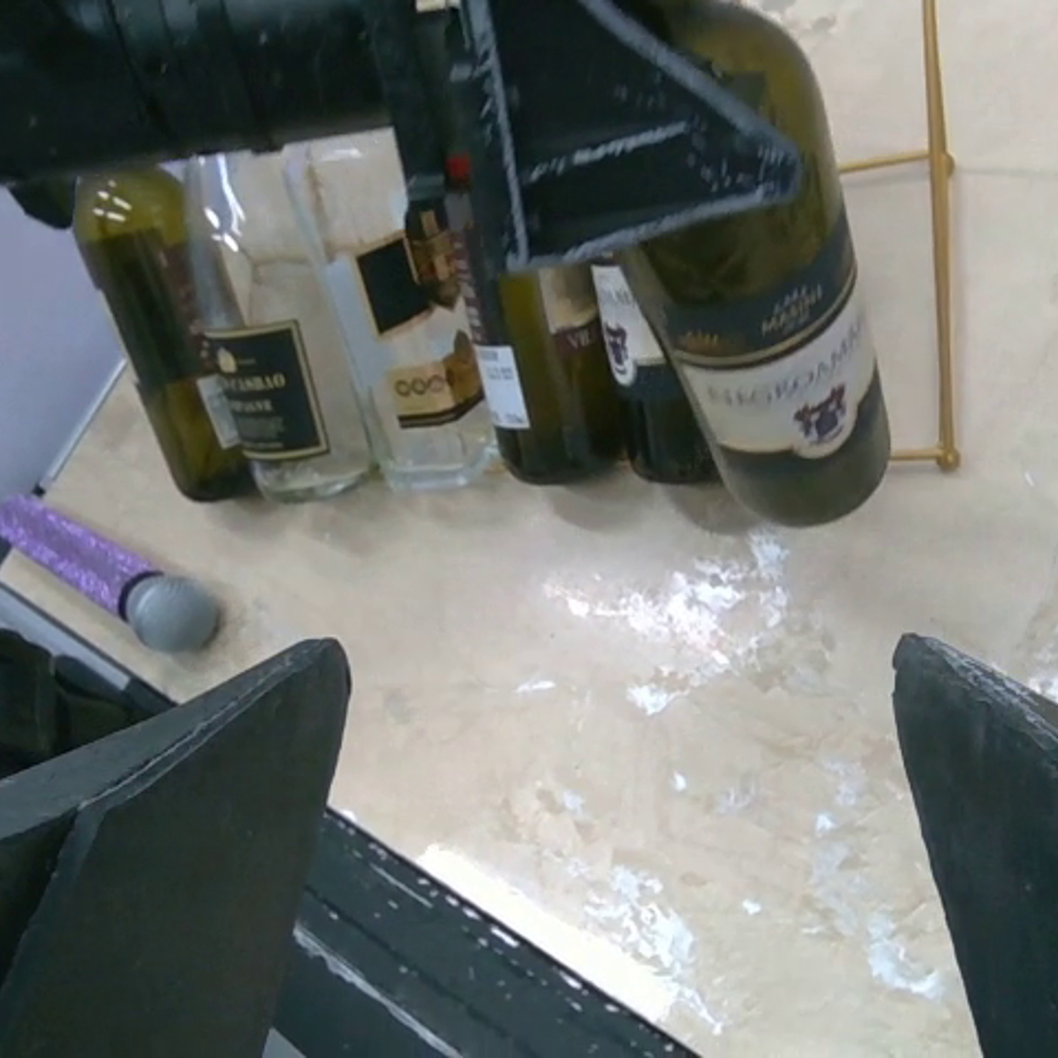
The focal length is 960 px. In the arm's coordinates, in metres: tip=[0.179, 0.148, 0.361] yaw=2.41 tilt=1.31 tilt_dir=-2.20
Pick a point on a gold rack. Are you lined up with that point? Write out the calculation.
Gold rack: pixel (944, 452)
Where the gripper would land if lowered vertically: (898, 921)
Gap right in the picture ≈ 0.057 m
Gap up in the picture ≈ 0.224 m
Picture right, in the arm's axes = (cos(yaw), sin(yaw)) = (cos(2.41), sin(2.41)) = (-0.744, 0.668)
Picture up, in the arm's axes = (-sin(yaw), cos(yaw)) = (-0.668, -0.744)
Move = gap right * picture right + gap up * picture up = 0.057 * (-0.744, 0.668) + 0.224 * (-0.668, -0.744) = (-0.192, -0.129) m
Target = tip + move = (0.179, 0.148) + (-0.192, -0.129) = (-0.013, 0.019) m
Distance to move = sqrt((-0.192)^2 + (-0.129)^2) = 0.231 m
Lined up (within 0.02 m)? 0.231 >= 0.02, so no
